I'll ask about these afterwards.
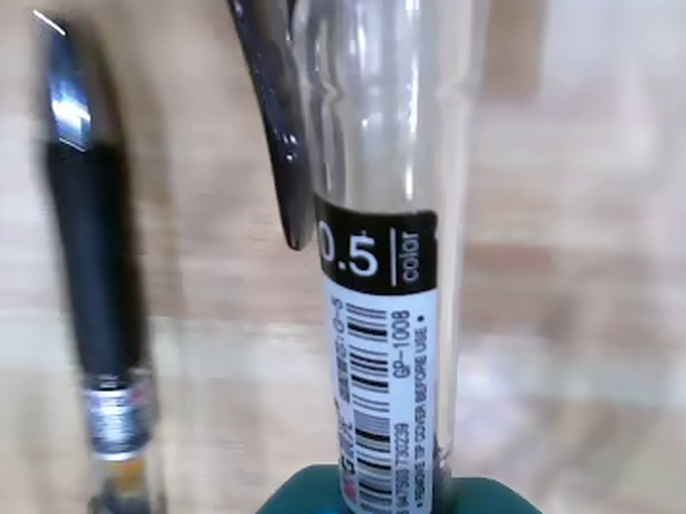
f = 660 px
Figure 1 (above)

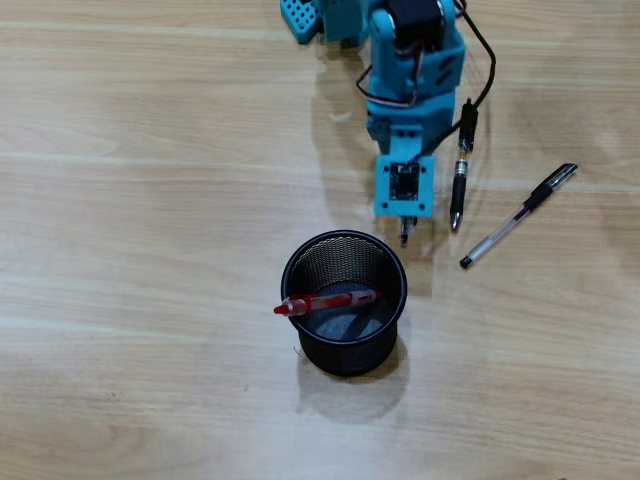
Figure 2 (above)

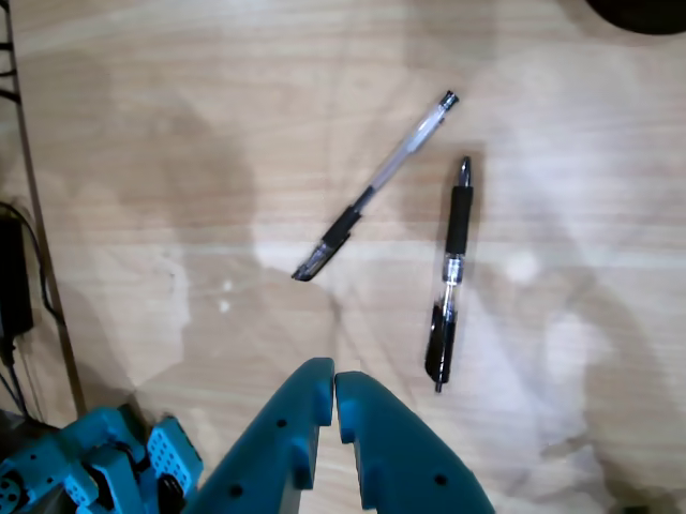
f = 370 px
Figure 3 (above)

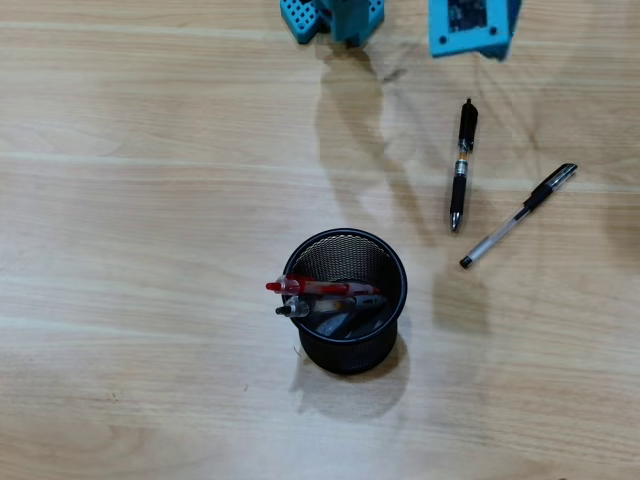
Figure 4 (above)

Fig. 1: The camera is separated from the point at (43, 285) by 15.0 centimeters.
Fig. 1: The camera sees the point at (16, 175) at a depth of 14.1 centimeters.
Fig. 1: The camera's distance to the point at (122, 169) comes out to 14.1 centimeters.
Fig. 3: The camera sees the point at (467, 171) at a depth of 17.6 centimeters.
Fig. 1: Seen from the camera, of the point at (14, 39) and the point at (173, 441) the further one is the point at (173, 441).
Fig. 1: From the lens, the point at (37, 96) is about 13.6 centimeters away.
